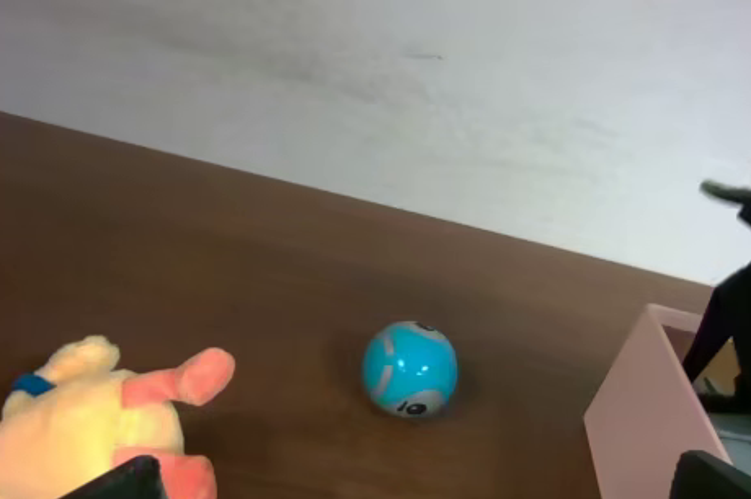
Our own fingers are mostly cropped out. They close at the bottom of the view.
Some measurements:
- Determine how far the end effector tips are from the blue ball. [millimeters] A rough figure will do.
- 216 mm.
